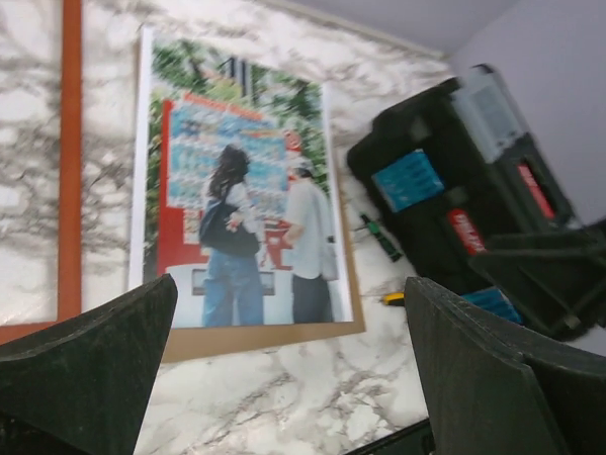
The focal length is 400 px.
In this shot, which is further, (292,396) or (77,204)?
(292,396)

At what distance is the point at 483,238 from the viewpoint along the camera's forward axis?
538 mm

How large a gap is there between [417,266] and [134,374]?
0.593m

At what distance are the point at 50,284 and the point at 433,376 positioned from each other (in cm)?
40.3

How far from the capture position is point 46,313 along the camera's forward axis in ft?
1.267

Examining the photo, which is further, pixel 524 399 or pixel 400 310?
pixel 400 310

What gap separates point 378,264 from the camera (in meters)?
0.635

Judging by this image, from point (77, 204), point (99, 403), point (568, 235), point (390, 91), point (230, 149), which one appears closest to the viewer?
point (99, 403)

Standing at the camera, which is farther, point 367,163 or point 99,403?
point 367,163

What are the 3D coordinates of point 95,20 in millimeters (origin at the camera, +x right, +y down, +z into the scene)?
(-262, -261, 506)

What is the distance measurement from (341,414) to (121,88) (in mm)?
506

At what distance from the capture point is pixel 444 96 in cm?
50.5

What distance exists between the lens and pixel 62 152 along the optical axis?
42.6cm

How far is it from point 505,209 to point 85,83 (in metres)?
0.544

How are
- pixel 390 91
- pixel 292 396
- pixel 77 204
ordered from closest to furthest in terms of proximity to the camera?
pixel 77 204 < pixel 292 396 < pixel 390 91

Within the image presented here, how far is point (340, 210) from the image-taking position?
62.4 centimetres

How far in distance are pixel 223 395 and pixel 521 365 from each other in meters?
0.435

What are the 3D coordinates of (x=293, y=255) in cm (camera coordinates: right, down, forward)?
(-1.2, 3.9, 55.1)

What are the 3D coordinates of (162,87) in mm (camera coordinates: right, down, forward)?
(-184, -184, 524)

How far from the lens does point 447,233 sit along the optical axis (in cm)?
56.3

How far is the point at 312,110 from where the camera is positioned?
0.656m

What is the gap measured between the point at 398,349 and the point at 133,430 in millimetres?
546

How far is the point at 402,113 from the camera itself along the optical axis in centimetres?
54.6
